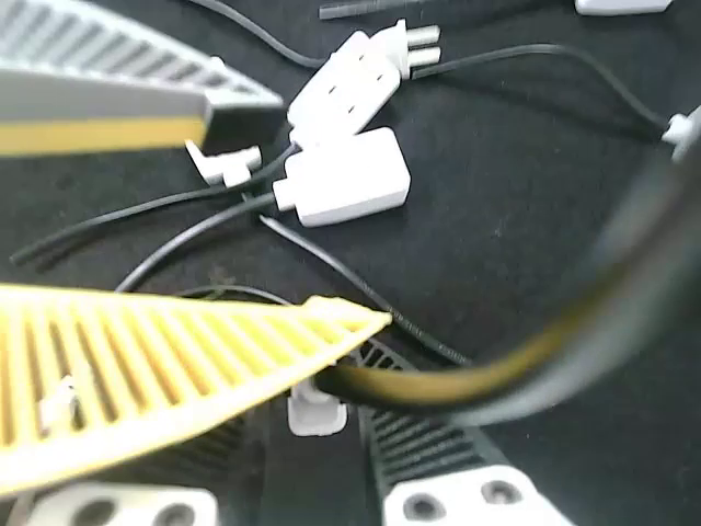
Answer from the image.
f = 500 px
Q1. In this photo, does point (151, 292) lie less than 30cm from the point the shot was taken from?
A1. yes

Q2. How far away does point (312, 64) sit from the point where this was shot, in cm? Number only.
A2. 24.5

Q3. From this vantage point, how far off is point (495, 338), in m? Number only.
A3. 0.206

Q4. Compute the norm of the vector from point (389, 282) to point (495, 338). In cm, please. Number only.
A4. 4.9

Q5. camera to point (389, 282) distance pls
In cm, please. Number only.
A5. 21.3

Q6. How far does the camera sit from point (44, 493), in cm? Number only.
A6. 7.0

